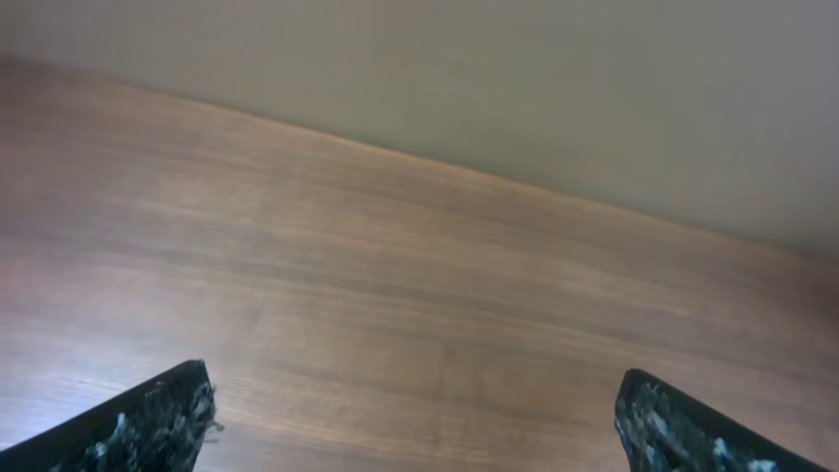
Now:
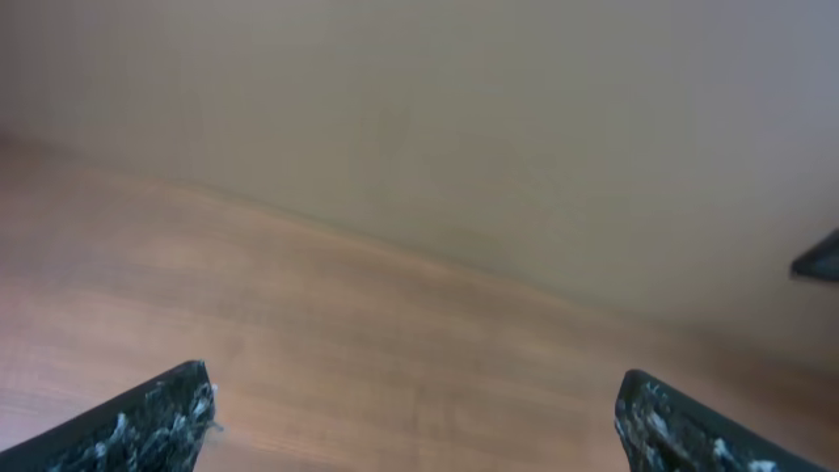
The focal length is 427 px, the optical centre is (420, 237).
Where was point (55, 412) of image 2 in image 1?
[79, 400]
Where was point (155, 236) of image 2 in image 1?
[167, 175]
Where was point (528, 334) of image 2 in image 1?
[578, 266]
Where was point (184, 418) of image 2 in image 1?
on the gripper
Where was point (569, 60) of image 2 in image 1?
out of view
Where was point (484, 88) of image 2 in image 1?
out of view
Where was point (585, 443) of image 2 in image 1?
hidden
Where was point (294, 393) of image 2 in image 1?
[312, 363]
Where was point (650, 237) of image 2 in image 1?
[749, 143]
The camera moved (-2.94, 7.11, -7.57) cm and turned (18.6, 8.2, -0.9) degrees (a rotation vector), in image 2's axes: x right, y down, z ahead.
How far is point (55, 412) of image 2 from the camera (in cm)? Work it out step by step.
In image 1: (79, 400)
Lens distortion: small
Corrected for the turn = (79, 400) rotated by (-18.6, -8.2, 0.9) degrees = (-143, 629)
Disparity in y = 629 - 412 = 217 px
Pixels from centre = 629 - 237 = 392 px
Depth = (focal length * move down - pixels from centre * move ahead) / disparity = (427 * 7.11 - 392 * (-7.57)) / 217 = (3035.97 - (-2967.44)) / 217 = 6003.41 / 217 = 27.7 cm
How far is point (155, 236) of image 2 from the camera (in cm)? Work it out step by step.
In image 1: (167, 175)
Lens distortion: small
Corrected for the turn = (167, 175) rotated by (-18.6, -8.2, 0.9) degrees = (75, 311)
Disparity in x = 75 - 155 = -80 px
Pixels from centre = 75 - 420 = -345 px
Depth = (focal length * move right - pixels from centre * move ahead) / disparity = (427 * (-2.94) - (-345) * (-7.57)) / (-80) = (-1255.38 - 2611.65) / (-80) = -3867.03 / (-80) = 48.3 cm
